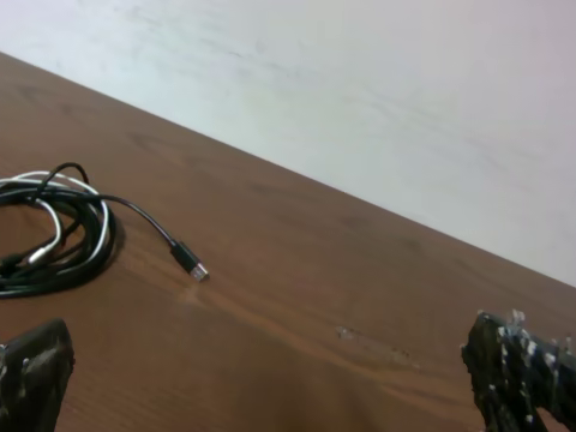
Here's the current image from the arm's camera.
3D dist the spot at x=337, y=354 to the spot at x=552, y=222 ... 42.9 cm
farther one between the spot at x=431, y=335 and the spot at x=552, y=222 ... The spot at x=552, y=222
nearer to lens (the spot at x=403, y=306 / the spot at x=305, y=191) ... The spot at x=403, y=306
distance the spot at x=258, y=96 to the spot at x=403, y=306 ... 36.8 cm
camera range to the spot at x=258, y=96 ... 59.4 cm
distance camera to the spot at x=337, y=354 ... 33.3 cm
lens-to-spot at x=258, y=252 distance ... 41.8 cm
